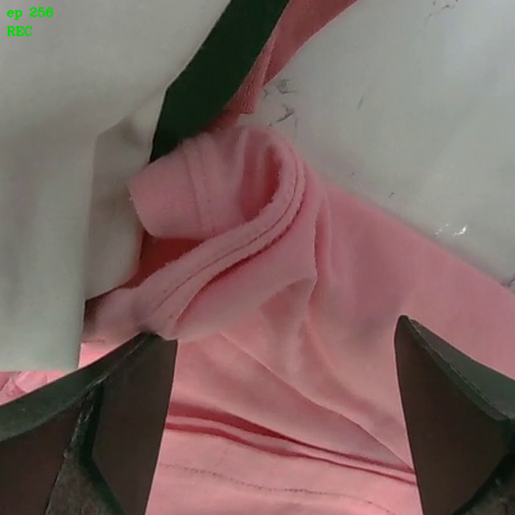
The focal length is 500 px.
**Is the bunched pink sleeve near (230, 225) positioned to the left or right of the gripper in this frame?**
left

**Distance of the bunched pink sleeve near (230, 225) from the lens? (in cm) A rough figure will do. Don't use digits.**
twelve centimetres

